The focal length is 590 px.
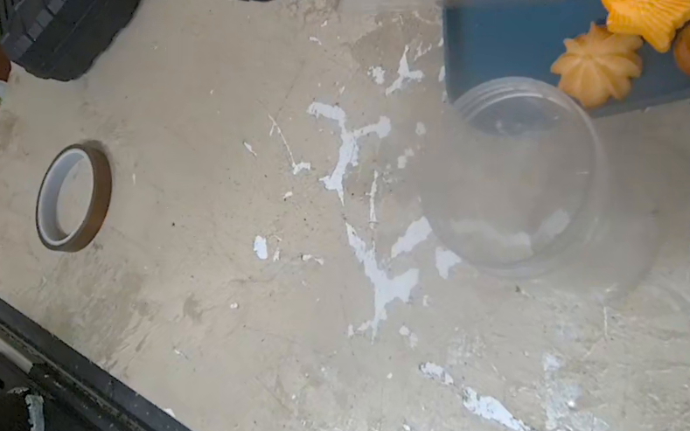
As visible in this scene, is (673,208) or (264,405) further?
(264,405)

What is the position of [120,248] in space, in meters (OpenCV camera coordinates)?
(-0.188, 0.024, 0.503)

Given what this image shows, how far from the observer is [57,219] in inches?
22.03

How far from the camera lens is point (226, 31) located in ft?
1.560

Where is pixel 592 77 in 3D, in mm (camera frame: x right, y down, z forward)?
(125, -66, 291)

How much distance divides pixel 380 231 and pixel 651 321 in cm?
15.4

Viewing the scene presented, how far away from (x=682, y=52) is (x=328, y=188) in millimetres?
215

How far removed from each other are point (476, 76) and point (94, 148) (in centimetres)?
37.6

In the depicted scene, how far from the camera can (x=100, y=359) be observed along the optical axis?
49.2 centimetres

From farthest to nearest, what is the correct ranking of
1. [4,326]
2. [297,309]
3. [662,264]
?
[4,326]
[297,309]
[662,264]

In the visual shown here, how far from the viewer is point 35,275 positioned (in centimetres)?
56.9

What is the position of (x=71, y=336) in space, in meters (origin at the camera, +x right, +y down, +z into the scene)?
(-0.235, 0.095, 0.521)

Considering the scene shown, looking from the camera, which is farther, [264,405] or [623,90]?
[264,405]

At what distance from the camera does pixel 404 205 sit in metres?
0.354

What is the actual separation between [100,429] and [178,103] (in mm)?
248

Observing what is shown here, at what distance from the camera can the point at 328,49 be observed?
0.409 m

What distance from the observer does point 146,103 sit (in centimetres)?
51.9

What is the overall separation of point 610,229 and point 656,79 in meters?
0.072

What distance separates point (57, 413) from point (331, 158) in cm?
30.7

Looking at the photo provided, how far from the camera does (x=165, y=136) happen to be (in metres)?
0.495

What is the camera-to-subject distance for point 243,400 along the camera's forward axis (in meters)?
0.400

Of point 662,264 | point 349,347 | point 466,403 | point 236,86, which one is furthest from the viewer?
point 236,86

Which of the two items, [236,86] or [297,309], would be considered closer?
[297,309]
